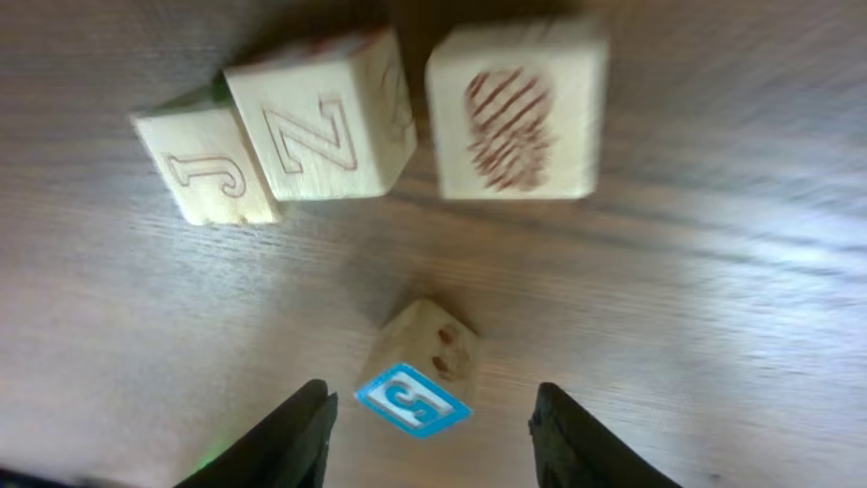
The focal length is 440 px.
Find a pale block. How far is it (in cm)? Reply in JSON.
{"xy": [416, 381], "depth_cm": 13.4}
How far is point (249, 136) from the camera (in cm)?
9.5
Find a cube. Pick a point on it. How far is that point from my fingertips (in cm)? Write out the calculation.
Where the fingertips would meet: pixel (428, 404), depth: about 9.5 cm
Cube: pixel (323, 95), depth: about 8.5 cm
Ahead = object depth - fingertip depth = 8.5 - 9.5 = -1.0 cm
Right of the fingertips: about -2.1 cm
Down from the fingertips: about -6.4 cm
Distance = sqrt(ahead^2 + right^2 + down^2) = sqrt((-1.0)^2 + (-2.1)^2 + (-6.4)^2) = 6.8 cm
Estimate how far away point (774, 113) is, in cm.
9.8
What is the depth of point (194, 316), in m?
0.19
